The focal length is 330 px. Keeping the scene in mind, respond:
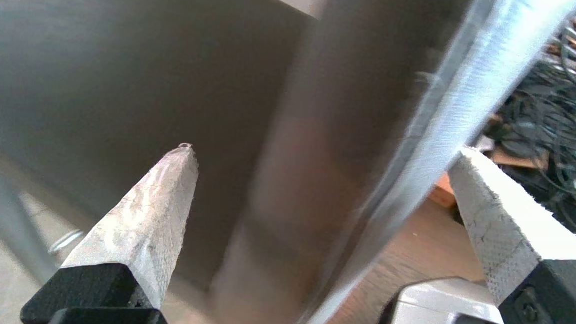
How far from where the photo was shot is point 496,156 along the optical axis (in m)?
0.882

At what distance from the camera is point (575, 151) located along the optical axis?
77.8 cm

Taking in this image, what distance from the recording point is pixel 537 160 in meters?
0.803

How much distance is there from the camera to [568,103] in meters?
0.895

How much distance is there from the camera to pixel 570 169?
78.0 cm

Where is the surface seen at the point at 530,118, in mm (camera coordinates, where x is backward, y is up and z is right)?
(-877, 120, 670)

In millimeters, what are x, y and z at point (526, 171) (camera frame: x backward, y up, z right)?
(-831, -24, 627)

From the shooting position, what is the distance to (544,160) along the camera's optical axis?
801mm

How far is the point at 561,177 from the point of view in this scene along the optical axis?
787 millimetres

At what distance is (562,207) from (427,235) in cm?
34.8

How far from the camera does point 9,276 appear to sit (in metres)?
0.661

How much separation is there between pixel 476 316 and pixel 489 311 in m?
0.031

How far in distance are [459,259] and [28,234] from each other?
102.9 centimetres

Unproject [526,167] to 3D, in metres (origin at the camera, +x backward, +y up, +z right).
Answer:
(-0.831, -0.014, 0.627)

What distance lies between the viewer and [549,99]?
91.9 cm
